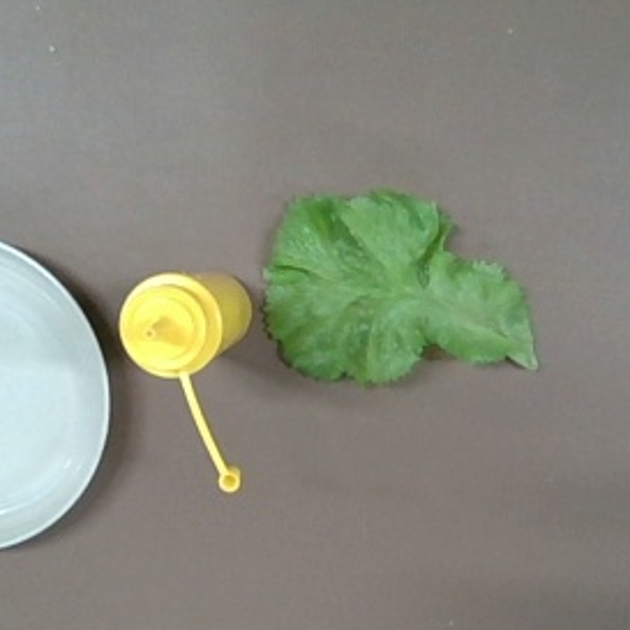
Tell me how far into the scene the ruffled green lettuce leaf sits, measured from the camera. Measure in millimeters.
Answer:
~519 millimeters.
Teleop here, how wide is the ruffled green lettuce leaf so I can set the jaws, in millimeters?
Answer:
~144 millimeters.
